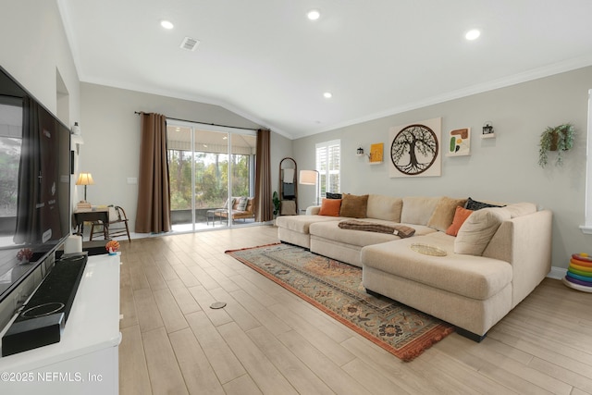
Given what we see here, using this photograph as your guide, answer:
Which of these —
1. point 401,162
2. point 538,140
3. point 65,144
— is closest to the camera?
point 65,144

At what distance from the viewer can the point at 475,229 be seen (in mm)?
2115

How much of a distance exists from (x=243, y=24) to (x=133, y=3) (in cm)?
117

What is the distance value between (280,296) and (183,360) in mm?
1049

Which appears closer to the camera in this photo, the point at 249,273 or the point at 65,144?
the point at 65,144

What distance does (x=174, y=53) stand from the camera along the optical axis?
3.83 meters

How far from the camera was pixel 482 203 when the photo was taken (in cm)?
321

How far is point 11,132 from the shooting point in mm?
1017

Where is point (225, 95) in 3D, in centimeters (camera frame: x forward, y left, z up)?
(554, 148, 212)

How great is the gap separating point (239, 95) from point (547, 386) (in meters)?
5.60

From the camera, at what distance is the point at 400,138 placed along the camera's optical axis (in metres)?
4.50

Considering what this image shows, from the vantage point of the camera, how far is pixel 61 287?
1.31 m

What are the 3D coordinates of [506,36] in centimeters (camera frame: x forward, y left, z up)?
(266, -211, 161)

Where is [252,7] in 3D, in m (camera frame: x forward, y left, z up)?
(2.78, 0.45, 1.99)

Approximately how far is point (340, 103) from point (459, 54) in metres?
2.06

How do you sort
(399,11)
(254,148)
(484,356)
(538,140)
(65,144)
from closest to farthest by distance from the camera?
(484,356), (65,144), (399,11), (538,140), (254,148)

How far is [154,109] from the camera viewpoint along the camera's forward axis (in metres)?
5.27

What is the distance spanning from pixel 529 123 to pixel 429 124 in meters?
1.21

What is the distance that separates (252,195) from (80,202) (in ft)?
11.4

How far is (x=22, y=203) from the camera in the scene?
110cm

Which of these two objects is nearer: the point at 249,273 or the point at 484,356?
the point at 484,356

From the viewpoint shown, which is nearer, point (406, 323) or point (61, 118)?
point (406, 323)

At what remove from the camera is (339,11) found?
2674mm
